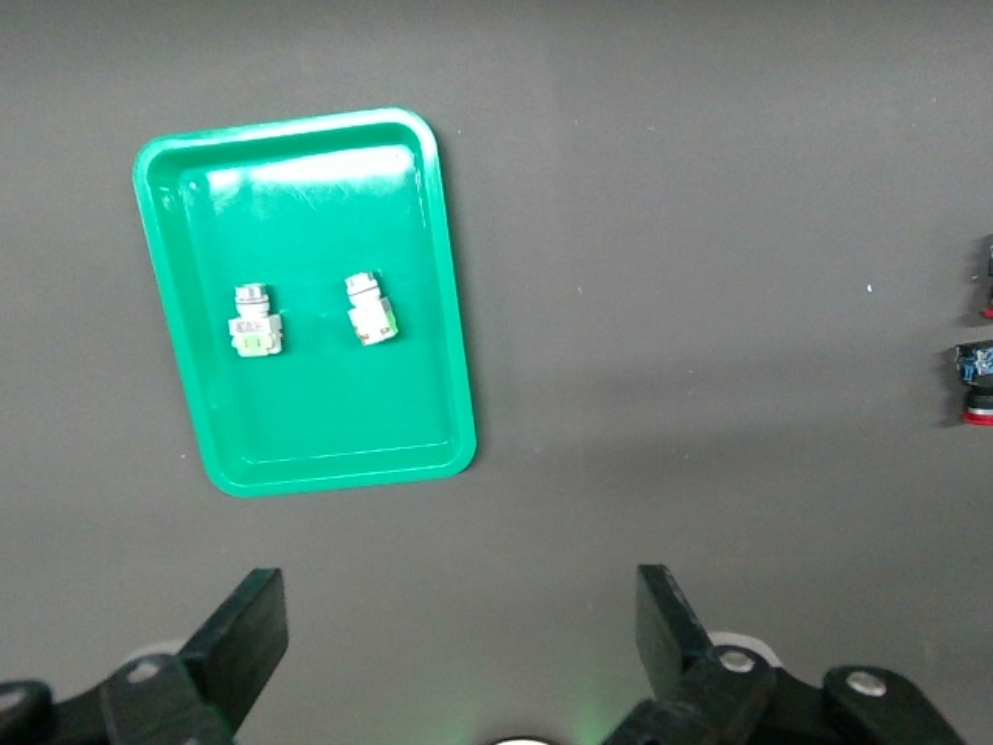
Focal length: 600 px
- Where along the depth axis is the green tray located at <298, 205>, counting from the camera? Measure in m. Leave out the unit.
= 0.541
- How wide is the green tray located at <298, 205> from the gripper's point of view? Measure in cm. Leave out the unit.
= 26.0
